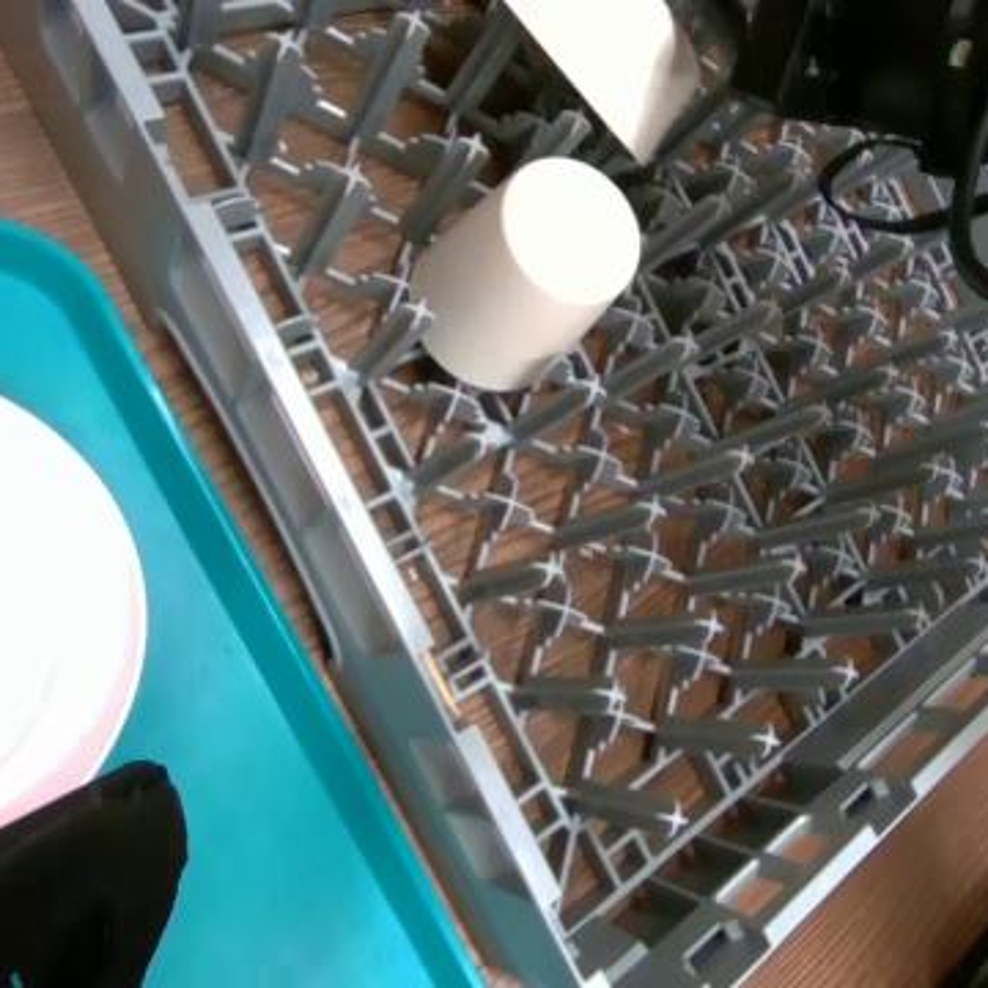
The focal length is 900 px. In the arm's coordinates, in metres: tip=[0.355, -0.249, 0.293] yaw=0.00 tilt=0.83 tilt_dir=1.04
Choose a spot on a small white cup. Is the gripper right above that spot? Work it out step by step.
Small white cup: pixel (525, 273)
Where the gripper would land: (237, 730)
Error right in the picture ~ 0.066 m
Error up in the picture ~ 0.160 m
Picture right, in the arm's axes = (cos(yaw), sin(yaw)) = (cos(0.00), sin(0.00)) = (1.000, 0.000)
Picture up, in the arm's axes = (-sin(yaw), cos(yaw)) = (0.000, 1.000)
Move = error right * picture right + error up * picture up = 0.066 * (1.000, 0.000) + 0.160 * (0.000, 1.000) = (0.066, 0.160) m
Target = tip + move = (0.355, -0.249) + (0.066, 0.160) = (0.421, -0.089) m
Distance to move = sqrt(0.066**2 + 0.160**2) = 0.173 m
Lined up (within 0.02 m)? 0.173 >= 0.02, so no
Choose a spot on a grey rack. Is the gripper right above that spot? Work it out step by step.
Grey rack: pixel (706, 574)
Where the gripper would land: (237, 730)
Error right in the picture ~ 0.211 m
Error up in the picture ~ 0.076 m
Picture right, in the arm's axes = (cos(yaw), sin(yaw)) = (cos(0.00), sin(0.00)) = (1.000, 0.000)
Picture up, in the arm's axes = (-sin(yaw), cos(yaw)) = (0.000, 1.000)
Move = error right * picture right + error up * picture up = 0.211 * (1.000, 0.000) + 0.076 * (0.000, 1.000) = (0.211, 0.076) m
Target = tip + move = (0.355, -0.249) + (0.211, 0.076) = (0.566, -0.173) m
Distance to move = sqrt(0.211**2 + 0.076**2) = 0.224 m
Lined up (within 0.02 m)? 0.224 >= 0.02, so no
